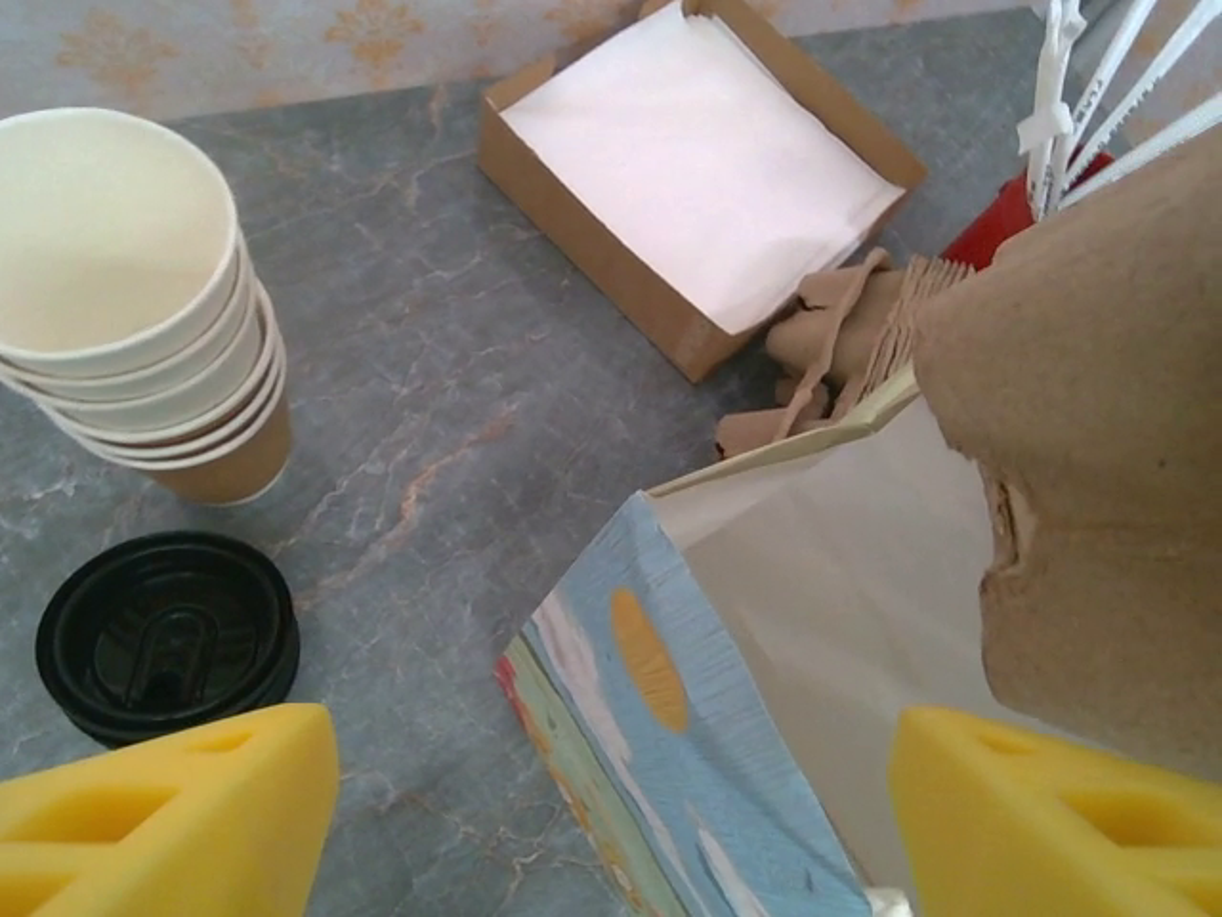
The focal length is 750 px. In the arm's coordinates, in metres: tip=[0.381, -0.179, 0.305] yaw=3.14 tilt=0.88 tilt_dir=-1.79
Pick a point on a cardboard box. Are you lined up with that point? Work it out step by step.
Cardboard box: at (659, 310)
Going straight down, the gripper lands at: (467, 768)
Offset right in the image: about 0.092 m
Offset up in the image: about 0.242 m
Image right, in the arm's axes = (cos(yaw), sin(yaw)) = (cos(3.14), sin(3.14)) = (-1.000, 0.002)
Image up, in the arm's axes = (-sin(yaw), cos(yaw)) = (-0.002, -1.000)
Move = offset right * image right + offset up * image up = 0.092 * (-1.000, 0.002) + 0.242 * (-0.002, -1.000) = (-0.092, -0.242) m
Goal = tip + move = (0.381, -0.179) + (-0.092, -0.242) = (0.289, -0.421) m
Length of the move = sqrt((-0.092)^2 + (-0.242)^2) = 0.259 m
Lined up (within 0.02 m)? 0.259 >= 0.02, so no
